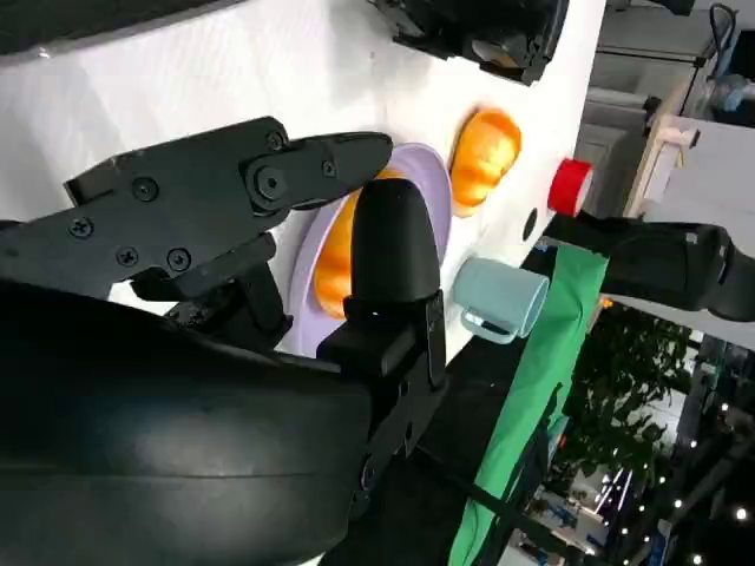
For a 70 millimetres opening, is the mug narrow enough?
no
the depth at the plate?
~372 millimetres
